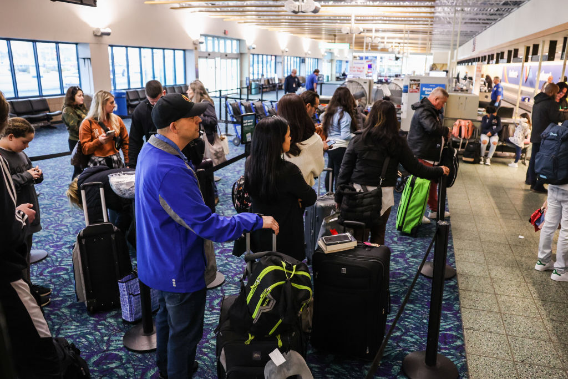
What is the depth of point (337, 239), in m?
2.844
